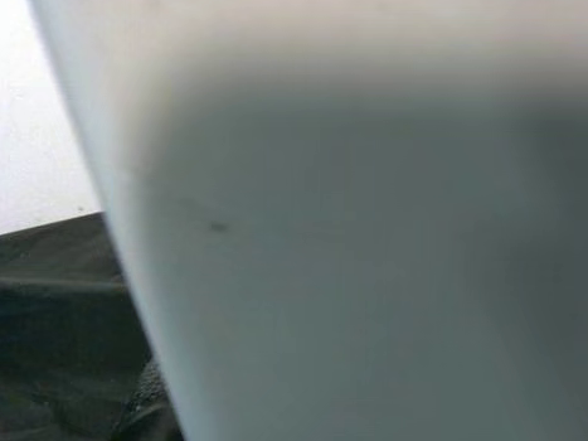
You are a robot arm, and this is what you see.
Between the surface at 8,97 and the surface at 103,74, the nearer to the camera turns out to be the surface at 103,74.
The segment joining the surface at 103,74 and the surface at 275,243 has a length of 3.8 centimeters.
Relative to the camera, the surface at 275,243 sits at a depth of 8.0 centimeters.
Relative to the camera, the surface at 479,258 sits at a depth of 7.1 centimeters.
